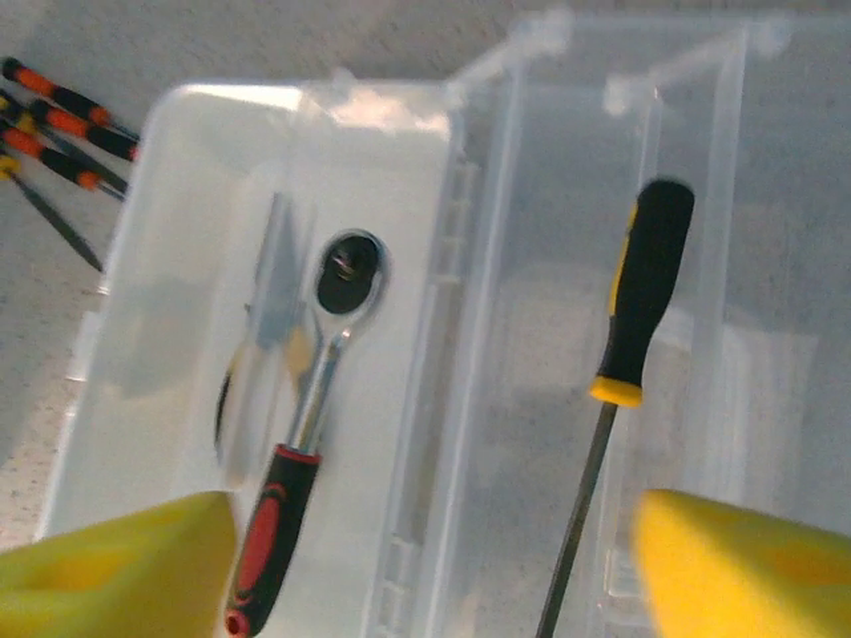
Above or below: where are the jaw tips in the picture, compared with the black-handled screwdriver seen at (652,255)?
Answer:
The jaw tips appear below the black-handled screwdriver seen at (652,255) in the picture.
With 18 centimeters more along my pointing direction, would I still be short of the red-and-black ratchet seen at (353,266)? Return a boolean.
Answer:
false
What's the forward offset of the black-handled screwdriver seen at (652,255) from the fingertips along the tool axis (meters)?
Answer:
Along the gripper's pointing direction, the black-handled screwdriver seen at (652,255) lies ahead of the fingertips by 0.061 meters.
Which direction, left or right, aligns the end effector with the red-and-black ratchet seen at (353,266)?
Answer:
In this image, the red-and-black ratchet seen at (353,266) sits on the gripper's left.
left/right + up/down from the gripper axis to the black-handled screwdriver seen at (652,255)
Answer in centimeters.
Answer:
The sideways and vertical offset from the gripper's axis to the black-handled screwdriver seen at (652,255) is 5.7 centimeters right and 2.8 centimeters up.
